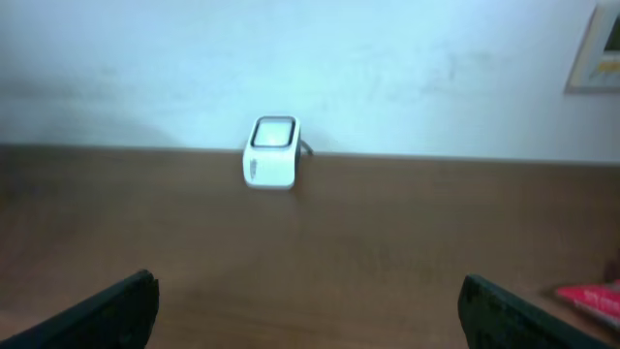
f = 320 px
Operator: Estimate how far the red packet sits to the left or right of the gripper tips.
Options: 26.8 centimeters to the right | 26.8 centimeters to the left
Robot: 26.8 centimeters to the right
Operator: How far is it, along the gripper's heading, from the fingertips to the red packet?
Options: 9.0 centimeters | 24.1 centimeters | 14.7 centimeters
Robot: 14.7 centimeters
Operator: Vertical misalignment, gripper frame, to the red packet: how much and which way?
Options: 15.6 centimeters down | 15.6 centimeters up
Robot: 15.6 centimeters down
